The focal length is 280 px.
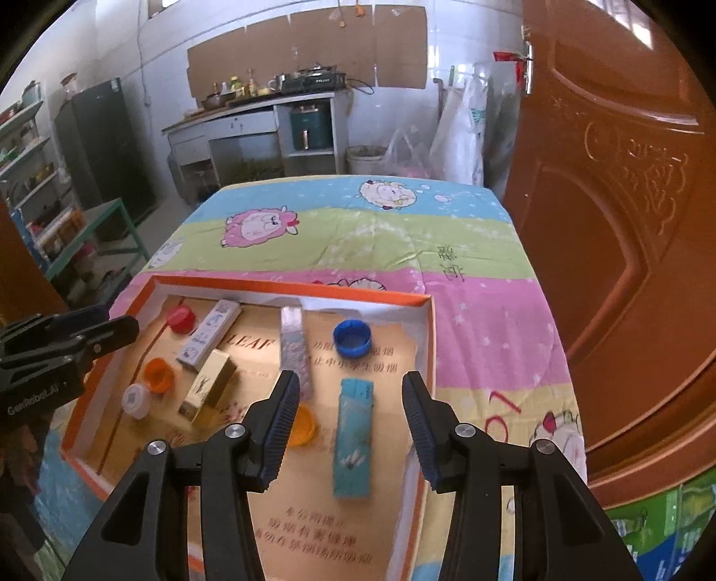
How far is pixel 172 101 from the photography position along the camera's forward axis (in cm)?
147.2

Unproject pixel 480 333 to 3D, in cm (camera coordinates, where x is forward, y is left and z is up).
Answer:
(22.3, -11.2, -2.4)

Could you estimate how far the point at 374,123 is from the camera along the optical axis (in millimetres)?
1556

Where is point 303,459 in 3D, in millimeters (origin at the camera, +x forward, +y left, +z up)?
(159, 33, -100)

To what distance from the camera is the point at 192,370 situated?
7.91 inches

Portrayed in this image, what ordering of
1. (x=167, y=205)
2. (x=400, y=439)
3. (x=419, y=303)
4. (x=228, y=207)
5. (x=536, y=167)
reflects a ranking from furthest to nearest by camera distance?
(x=167, y=205), (x=536, y=167), (x=228, y=207), (x=419, y=303), (x=400, y=439)

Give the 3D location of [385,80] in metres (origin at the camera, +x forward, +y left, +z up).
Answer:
(1.357, -0.210, 1.483)

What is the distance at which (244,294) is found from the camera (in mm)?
246

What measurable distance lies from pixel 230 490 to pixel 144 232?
2.536 m

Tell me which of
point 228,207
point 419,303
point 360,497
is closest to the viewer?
point 360,497

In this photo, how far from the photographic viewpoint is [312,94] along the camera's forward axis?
3.578ft

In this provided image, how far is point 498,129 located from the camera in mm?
1065

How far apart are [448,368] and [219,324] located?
0.195 m

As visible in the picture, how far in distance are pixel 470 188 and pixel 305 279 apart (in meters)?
0.347

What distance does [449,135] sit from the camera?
103.3 centimetres

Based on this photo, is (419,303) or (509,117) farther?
(509,117)

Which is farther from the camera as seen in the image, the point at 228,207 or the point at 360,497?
the point at 228,207

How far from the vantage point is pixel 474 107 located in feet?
2.914

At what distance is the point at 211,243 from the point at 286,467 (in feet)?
1.022

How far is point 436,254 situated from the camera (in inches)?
11.68

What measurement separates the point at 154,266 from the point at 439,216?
0.413m

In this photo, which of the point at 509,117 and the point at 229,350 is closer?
the point at 229,350

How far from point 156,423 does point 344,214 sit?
327mm
